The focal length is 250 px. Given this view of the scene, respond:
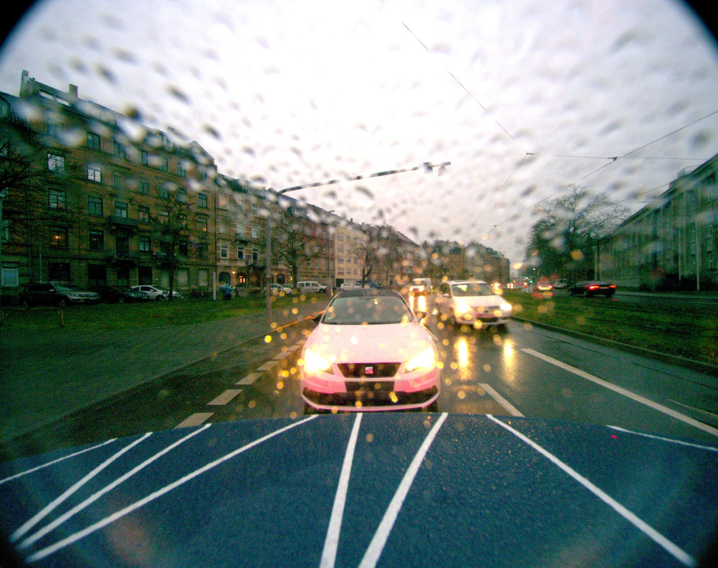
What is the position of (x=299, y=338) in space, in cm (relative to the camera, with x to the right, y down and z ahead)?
(-197, 167, 816)

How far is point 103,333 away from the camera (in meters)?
8.17

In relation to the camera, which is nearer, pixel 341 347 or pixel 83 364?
pixel 341 347

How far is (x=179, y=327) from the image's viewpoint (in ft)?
31.5

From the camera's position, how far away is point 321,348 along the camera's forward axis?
329cm

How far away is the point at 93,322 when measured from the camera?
34.3ft

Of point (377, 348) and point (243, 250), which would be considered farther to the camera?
point (243, 250)

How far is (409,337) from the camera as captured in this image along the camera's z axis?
3538mm

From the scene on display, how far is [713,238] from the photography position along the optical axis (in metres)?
23.1

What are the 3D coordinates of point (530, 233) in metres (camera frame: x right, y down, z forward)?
(33.20, -10.36, 49.15)

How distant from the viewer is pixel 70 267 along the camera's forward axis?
24.8m

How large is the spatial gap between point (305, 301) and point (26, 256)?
82.2 feet

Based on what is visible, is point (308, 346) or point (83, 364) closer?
point (308, 346)

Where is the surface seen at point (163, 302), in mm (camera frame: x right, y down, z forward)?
(-14524, 1191, 18607)

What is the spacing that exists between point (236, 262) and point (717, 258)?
53747 mm

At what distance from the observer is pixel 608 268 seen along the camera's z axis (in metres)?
60.7

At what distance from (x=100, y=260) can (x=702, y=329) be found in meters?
42.2

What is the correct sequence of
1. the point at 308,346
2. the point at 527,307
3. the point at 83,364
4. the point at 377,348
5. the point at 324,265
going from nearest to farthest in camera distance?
the point at 377,348 < the point at 308,346 < the point at 83,364 < the point at 527,307 < the point at 324,265

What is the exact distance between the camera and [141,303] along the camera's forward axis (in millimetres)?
19733

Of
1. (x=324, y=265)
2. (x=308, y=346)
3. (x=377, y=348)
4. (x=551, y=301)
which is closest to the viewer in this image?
(x=377, y=348)

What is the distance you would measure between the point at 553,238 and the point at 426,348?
4857 cm

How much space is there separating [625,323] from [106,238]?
4098cm

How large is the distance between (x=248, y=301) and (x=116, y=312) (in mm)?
8885
